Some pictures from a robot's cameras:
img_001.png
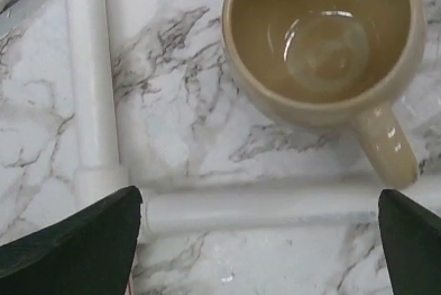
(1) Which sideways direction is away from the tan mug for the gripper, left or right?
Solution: Left
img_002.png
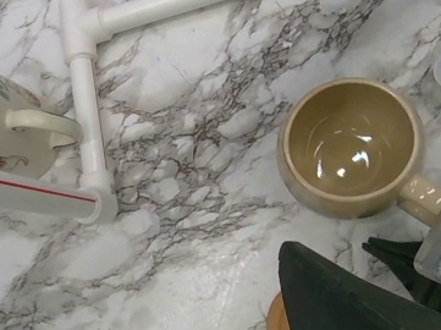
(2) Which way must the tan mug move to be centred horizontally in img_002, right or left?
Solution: Left
